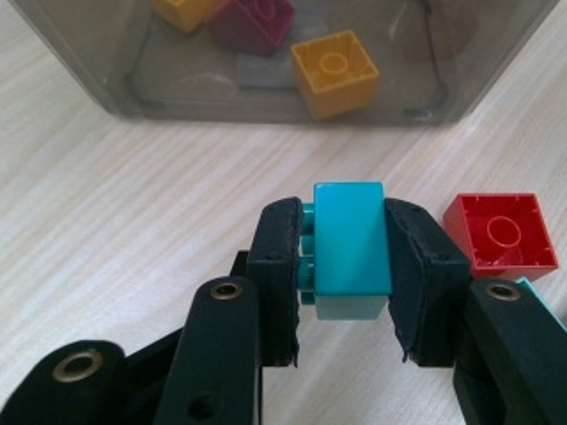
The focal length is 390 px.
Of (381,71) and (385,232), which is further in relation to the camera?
(381,71)

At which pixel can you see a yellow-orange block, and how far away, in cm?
(335,73), 16.0 cm

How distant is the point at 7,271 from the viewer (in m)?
0.167

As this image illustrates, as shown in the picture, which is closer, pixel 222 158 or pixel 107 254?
pixel 107 254

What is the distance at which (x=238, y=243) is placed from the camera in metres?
0.168

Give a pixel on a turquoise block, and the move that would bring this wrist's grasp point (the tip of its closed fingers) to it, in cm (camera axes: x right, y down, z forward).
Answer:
[349,254], offset (-0.1, 0.2, -2.1)

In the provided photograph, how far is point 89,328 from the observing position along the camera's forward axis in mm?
154

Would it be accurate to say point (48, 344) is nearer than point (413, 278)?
No

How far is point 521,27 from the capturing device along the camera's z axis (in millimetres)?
136

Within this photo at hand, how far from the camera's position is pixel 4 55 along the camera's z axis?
227mm

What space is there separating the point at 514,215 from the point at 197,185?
0.138 meters

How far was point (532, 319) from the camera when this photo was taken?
0.197 ft

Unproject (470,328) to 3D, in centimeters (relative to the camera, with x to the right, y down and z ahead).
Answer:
(3.4, 2.1, 6.7)

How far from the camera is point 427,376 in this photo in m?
0.140

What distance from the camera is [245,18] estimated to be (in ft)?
0.451

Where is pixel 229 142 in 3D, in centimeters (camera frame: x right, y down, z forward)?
(-2.6, -3.5, 19.3)

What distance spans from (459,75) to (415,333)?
0.126 m

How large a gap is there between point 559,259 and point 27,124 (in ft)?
0.857
